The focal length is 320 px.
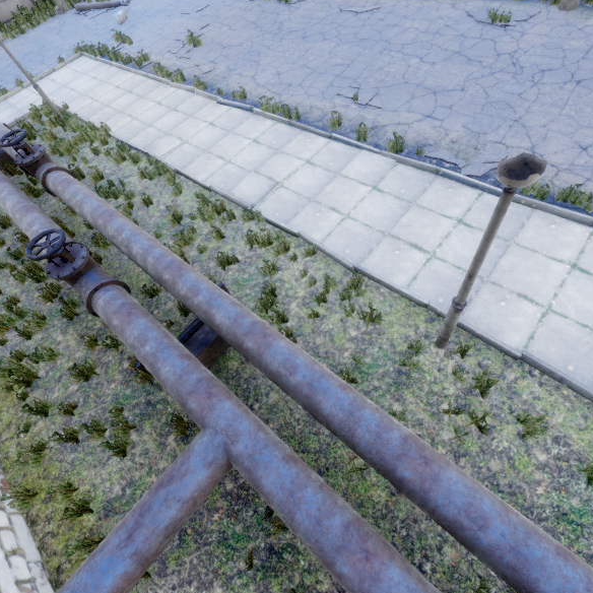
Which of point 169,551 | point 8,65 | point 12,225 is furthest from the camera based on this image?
point 8,65

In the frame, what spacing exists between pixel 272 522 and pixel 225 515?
84cm

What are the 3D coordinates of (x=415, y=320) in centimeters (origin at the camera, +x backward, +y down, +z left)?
(-546, 41, -203)

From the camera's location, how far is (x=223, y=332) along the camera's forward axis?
4.68 meters

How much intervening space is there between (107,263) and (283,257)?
4273 millimetres

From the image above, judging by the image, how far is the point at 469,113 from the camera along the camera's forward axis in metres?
8.05

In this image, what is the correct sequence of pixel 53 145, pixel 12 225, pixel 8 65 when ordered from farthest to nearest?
pixel 8 65 → pixel 53 145 → pixel 12 225

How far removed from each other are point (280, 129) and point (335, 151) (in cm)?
205

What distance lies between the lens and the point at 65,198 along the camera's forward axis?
730 centimetres

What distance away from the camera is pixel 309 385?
3928mm

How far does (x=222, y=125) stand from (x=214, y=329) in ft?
25.4

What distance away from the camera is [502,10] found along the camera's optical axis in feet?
33.9

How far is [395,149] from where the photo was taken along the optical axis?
7672 mm

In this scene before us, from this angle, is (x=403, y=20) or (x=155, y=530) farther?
(x=403, y=20)

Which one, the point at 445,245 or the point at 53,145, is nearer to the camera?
the point at 445,245

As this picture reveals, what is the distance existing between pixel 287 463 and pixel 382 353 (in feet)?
8.02

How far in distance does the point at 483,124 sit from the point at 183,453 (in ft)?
30.2

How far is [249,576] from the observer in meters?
4.10

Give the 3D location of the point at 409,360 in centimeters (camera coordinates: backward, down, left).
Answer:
(-512, 103, -181)

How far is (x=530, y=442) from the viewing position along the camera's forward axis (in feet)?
13.9

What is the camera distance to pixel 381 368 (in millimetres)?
5154

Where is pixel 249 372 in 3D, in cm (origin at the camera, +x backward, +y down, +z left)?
(-556, 130, 80)

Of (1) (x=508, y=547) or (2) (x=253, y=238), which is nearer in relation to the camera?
(1) (x=508, y=547)
